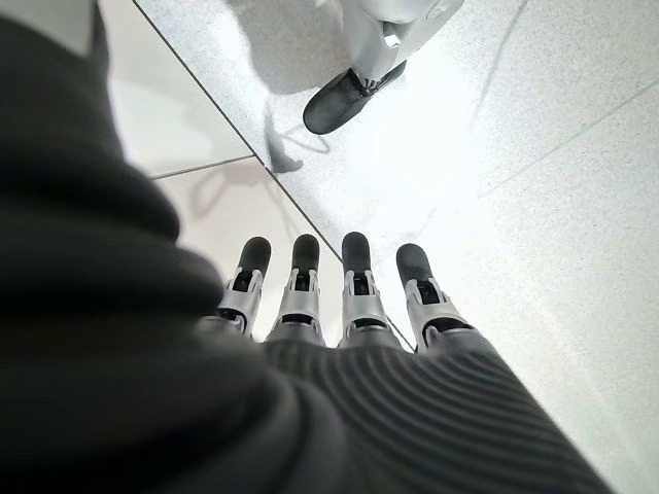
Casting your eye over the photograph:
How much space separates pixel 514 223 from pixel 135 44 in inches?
24.00

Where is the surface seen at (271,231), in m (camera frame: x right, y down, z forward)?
(-0.039, -0.022, 0.364)

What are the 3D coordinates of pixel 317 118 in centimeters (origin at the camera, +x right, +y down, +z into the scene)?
(2.2, -20.8, 48.7)

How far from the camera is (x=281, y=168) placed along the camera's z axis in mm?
541

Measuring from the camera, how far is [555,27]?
430 millimetres

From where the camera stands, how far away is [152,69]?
0.343 metres

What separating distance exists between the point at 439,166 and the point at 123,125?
0.459 metres

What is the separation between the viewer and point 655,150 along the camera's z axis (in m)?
0.461

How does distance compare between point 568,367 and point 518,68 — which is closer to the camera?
point 518,68

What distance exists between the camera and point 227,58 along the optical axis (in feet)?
1.625

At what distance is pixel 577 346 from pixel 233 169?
0.702m

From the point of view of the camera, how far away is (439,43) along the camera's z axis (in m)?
0.457

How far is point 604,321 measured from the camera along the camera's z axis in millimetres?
563

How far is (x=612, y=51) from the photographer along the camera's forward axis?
42.9cm

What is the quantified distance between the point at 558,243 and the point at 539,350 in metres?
0.215

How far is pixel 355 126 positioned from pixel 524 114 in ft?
0.844

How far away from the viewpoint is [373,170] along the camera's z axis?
52.7 centimetres

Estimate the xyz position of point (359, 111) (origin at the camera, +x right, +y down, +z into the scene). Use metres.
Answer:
(0.088, -0.216, 0.480)

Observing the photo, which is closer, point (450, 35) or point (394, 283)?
point (450, 35)

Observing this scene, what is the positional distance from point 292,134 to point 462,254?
36.9 centimetres
